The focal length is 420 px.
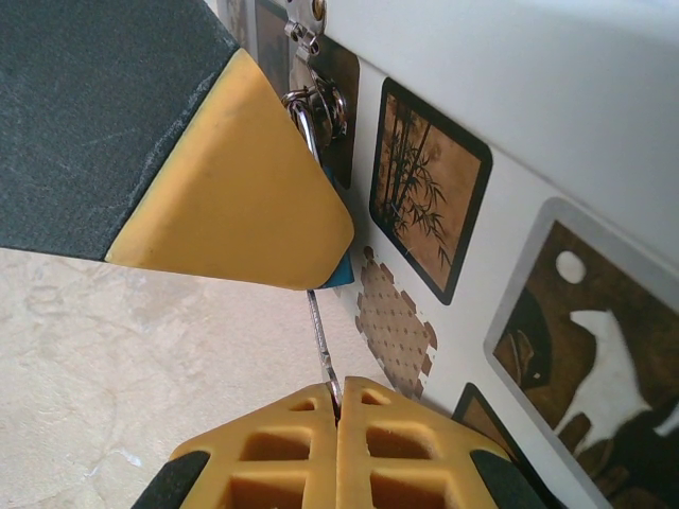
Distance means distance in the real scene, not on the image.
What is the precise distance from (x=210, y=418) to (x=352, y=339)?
0.07 m

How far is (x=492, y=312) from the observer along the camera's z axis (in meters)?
0.07

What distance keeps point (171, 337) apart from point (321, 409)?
163mm

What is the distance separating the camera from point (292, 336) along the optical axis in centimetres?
19.4

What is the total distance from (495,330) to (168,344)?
0.625 feet

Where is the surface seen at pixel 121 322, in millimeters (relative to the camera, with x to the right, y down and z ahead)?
(-125, 40, 234)

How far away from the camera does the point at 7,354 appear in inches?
9.70

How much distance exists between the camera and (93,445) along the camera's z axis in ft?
0.62

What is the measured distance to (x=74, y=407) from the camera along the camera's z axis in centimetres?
20.7

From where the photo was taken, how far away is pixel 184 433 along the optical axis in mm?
180

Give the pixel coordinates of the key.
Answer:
(319, 337)

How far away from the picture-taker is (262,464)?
0.06 m

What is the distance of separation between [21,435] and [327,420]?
0.21 m

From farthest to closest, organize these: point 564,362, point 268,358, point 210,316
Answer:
point 210,316, point 268,358, point 564,362

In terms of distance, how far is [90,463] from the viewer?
184 millimetres

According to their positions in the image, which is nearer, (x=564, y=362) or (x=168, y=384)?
(x=564, y=362)

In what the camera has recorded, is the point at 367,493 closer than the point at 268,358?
Yes

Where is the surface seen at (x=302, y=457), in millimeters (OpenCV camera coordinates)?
(-7, 37, 74)
